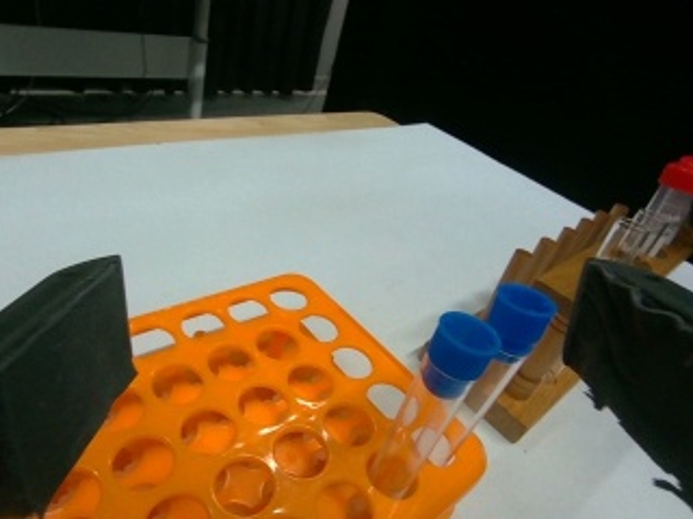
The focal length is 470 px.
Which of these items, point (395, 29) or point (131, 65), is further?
point (131, 65)

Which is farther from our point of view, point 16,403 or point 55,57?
point 55,57

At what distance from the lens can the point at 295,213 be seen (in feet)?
1.26

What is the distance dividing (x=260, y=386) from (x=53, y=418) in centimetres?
11.4

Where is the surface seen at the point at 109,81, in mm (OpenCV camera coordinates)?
(-1036, -783, 1953)

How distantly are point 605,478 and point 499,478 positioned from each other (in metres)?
0.06

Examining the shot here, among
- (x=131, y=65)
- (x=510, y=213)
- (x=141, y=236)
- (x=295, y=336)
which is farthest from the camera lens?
(x=131, y=65)

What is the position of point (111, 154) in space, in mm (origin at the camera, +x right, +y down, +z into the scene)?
(-199, -89, 379)

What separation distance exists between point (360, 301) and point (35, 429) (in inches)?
10.10

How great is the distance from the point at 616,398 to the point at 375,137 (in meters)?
0.54

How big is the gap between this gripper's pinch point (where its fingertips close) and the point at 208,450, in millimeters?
82

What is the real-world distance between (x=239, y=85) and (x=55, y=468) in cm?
252.0

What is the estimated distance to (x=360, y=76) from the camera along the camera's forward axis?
1497 mm

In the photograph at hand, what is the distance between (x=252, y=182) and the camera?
0.41 meters

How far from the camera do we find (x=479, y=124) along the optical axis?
1.21m

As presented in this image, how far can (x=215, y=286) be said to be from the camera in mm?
282

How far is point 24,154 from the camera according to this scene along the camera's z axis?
1.228 ft

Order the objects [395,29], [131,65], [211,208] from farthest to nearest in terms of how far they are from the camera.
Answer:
1. [131,65]
2. [395,29]
3. [211,208]

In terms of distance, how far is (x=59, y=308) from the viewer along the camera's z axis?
6.4 cm

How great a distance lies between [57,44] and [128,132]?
1273 mm

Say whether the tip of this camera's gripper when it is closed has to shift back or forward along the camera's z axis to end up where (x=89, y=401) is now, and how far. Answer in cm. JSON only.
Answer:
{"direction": "back", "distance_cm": 4.0}

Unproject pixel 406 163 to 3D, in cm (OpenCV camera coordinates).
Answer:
(6.6, -10.9, 54.1)

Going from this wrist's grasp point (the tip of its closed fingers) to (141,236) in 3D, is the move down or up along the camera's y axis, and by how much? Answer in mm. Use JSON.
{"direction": "up", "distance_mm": 22}

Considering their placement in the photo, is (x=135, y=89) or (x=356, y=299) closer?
(x=356, y=299)

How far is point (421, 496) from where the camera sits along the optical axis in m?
0.16

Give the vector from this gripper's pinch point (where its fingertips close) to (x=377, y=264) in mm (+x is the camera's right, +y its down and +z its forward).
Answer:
(23, -3, 239)

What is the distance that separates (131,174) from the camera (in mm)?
361
